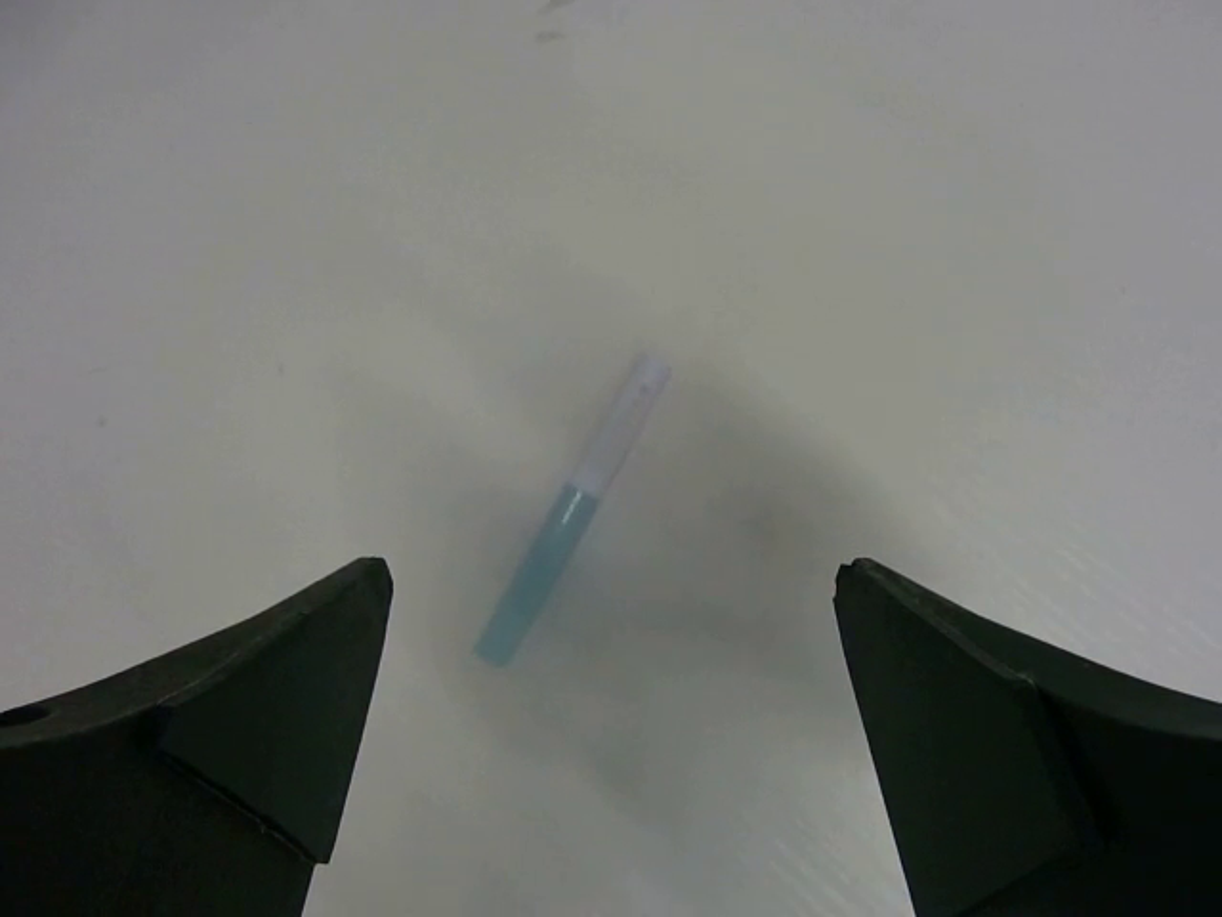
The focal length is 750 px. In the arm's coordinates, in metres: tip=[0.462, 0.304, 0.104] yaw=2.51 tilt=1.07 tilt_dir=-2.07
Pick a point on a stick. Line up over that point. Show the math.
Stick: pixel (566, 516)
Spot straight below the gripper: (694, 595)
Offset right in the picture: about -0.046 m
Offset up in the picture: about 0.029 m
Picture right, in the arm's axes = (cos(yaw), sin(yaw)) = (cos(2.51), sin(2.51)) = (-0.807, 0.590)
Picture up, in the arm's axes = (-sin(yaw), cos(yaw)) = (-0.590, -0.807)
Move = offset right * picture right + offset up * picture up = -0.046 * (-0.807, 0.590) + 0.029 * (-0.590, -0.807) = (0.020, -0.051) m
New position = tip + move = (0.462, 0.304) + (0.020, -0.051) = (0.482, 0.253) m
Length of the move = sqrt(0.020^2 + (-0.051)^2) = 0.055 m
Lined up already (within 0.02 m)? 0.055 >= 0.02, so no
